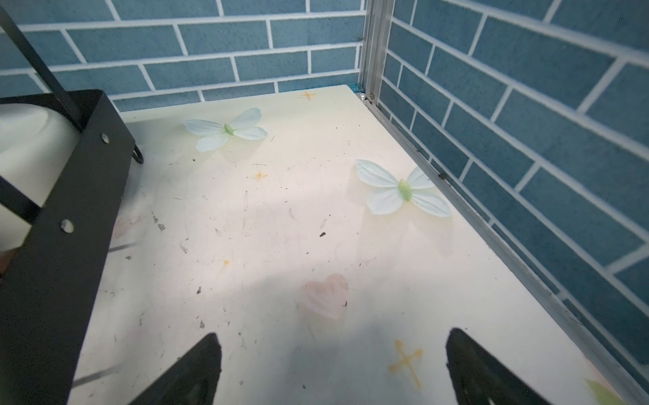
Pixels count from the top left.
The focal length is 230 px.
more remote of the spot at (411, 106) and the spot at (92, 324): spot at (411, 106)
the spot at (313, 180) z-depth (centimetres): 25.8
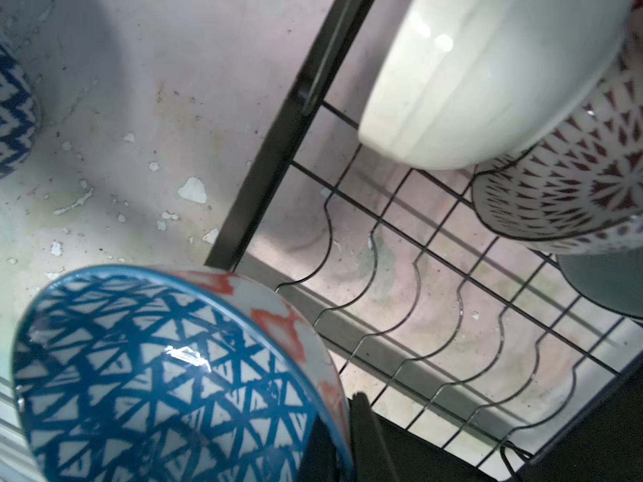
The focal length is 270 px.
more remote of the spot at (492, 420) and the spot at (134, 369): spot at (492, 420)
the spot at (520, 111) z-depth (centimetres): 8.6
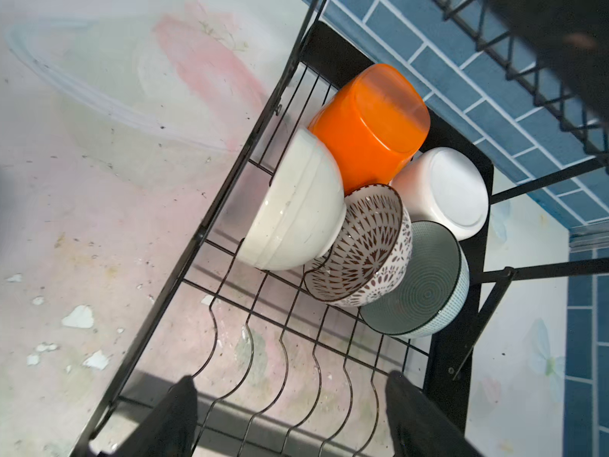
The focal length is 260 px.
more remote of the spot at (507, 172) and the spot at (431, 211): spot at (507, 172)
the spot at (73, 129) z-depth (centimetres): 22.9
